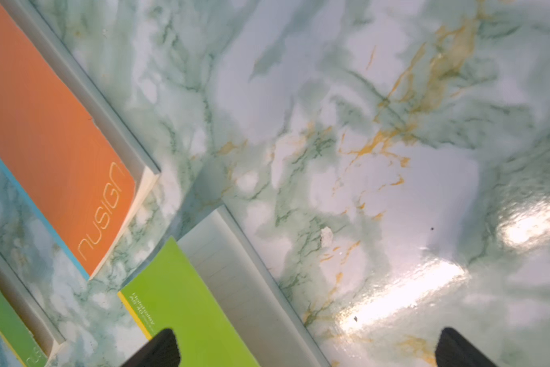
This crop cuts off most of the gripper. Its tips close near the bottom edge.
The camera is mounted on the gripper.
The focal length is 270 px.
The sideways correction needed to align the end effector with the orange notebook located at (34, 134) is 19.3cm left.
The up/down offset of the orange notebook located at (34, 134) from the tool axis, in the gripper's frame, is 3.5cm up.
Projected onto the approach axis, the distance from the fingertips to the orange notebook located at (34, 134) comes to 12.8cm.
